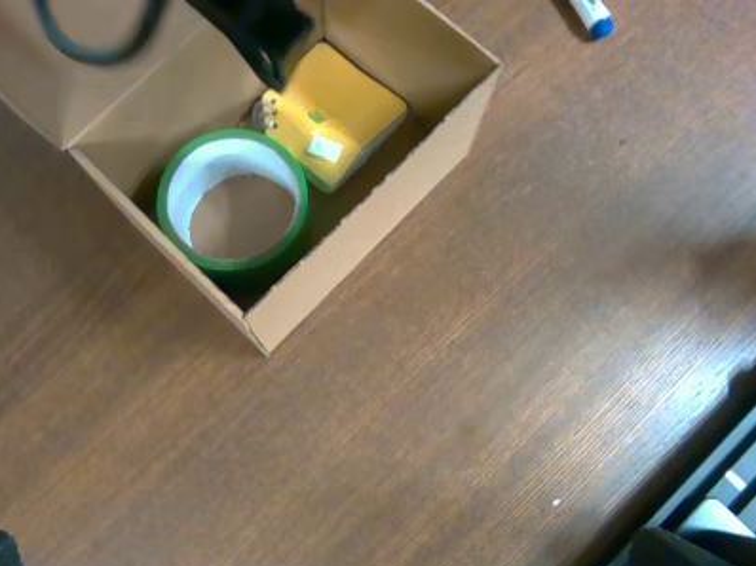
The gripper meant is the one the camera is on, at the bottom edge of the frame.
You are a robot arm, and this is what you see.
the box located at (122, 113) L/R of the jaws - Left.
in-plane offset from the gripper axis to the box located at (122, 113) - Left 11.3 cm, then up 3.8 cm.
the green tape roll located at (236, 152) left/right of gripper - Left.
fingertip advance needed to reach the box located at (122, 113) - 28.1 cm.
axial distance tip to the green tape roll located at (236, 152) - 32.4 cm.
